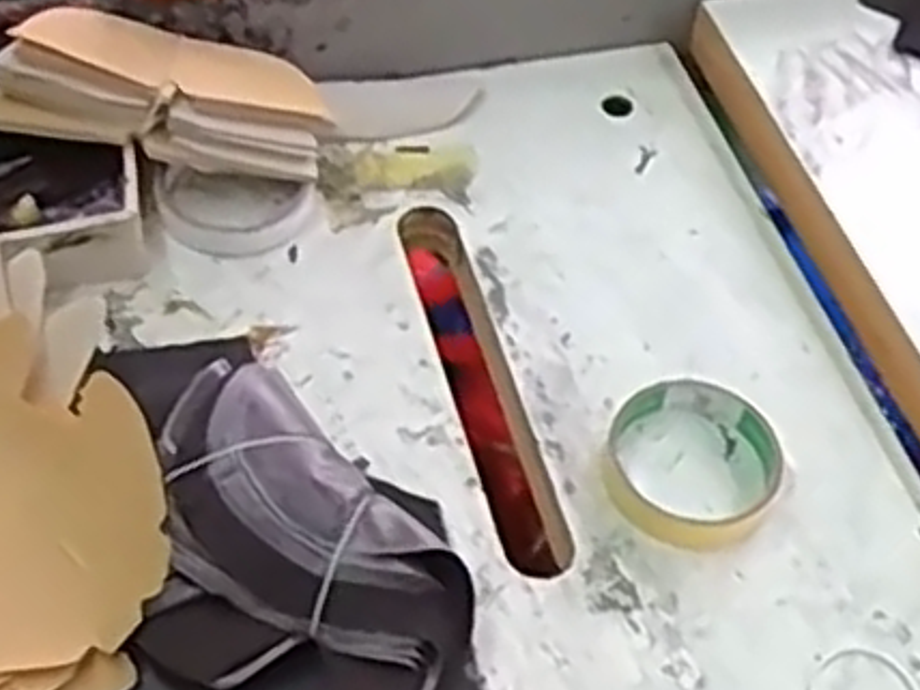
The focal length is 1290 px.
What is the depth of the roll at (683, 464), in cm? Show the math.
Edges: (602, 465), (786, 465)
True span ≈ 8.9 cm
Span in the image = 786 - 602 = 184 px
Depth = focal length · true span / span in the image = 1290 · 8.9 / 184 = 62.4 cm
